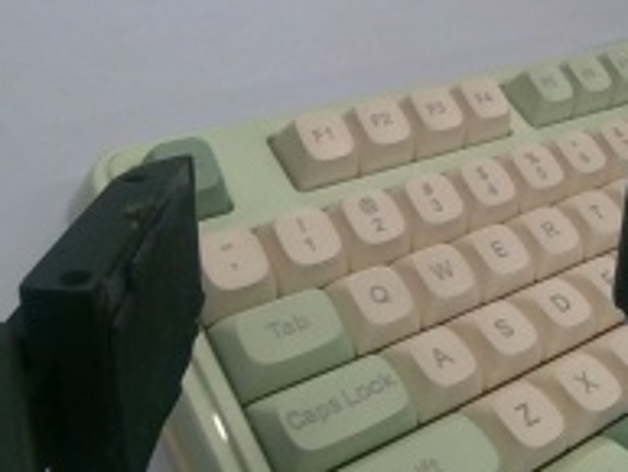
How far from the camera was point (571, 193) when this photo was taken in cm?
20.0

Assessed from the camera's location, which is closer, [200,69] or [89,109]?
[89,109]

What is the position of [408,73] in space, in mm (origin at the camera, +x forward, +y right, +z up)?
(274, 37, 64)

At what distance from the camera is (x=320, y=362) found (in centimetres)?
14.8

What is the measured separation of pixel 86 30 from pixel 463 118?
14.1 centimetres

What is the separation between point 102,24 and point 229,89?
56 millimetres

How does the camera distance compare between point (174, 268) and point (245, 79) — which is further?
point (245, 79)

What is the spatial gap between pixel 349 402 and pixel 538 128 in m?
0.119

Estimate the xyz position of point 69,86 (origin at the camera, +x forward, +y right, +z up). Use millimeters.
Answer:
(232, -80, 50)

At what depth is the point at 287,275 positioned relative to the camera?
0.157 meters

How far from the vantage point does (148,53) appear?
25.1 centimetres

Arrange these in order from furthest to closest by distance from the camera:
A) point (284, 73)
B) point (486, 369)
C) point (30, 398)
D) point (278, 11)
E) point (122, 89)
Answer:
point (278, 11)
point (284, 73)
point (122, 89)
point (486, 369)
point (30, 398)

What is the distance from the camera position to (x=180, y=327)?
0.094 meters

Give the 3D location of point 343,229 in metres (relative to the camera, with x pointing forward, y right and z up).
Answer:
(0.167, 0.007, 0.002)

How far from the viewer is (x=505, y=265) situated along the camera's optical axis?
0.172m

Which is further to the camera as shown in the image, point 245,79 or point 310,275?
point 245,79

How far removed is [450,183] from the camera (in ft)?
0.596

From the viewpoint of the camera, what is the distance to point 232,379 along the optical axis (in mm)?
144

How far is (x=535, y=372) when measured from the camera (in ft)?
0.516

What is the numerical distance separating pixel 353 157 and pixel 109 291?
117 mm

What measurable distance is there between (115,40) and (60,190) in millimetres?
75

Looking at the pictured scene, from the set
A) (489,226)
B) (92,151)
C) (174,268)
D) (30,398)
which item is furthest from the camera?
(92,151)
